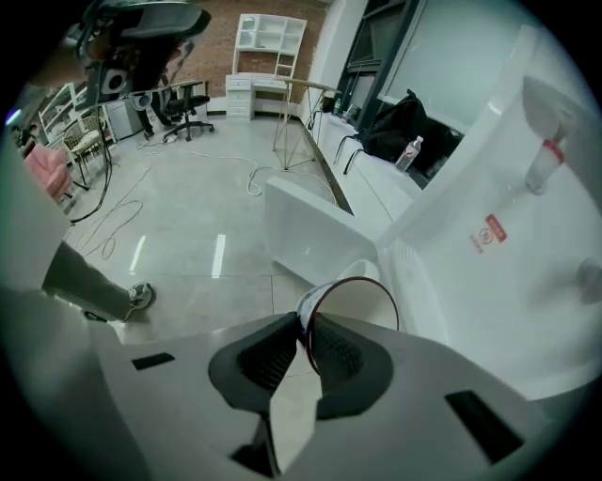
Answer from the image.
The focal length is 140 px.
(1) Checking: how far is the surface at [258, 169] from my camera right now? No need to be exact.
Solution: 105 cm.
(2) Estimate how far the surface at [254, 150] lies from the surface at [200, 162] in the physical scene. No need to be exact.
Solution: 53 cm.
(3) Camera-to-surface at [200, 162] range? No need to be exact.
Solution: 98 cm.
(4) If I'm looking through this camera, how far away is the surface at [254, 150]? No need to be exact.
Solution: 125 cm.
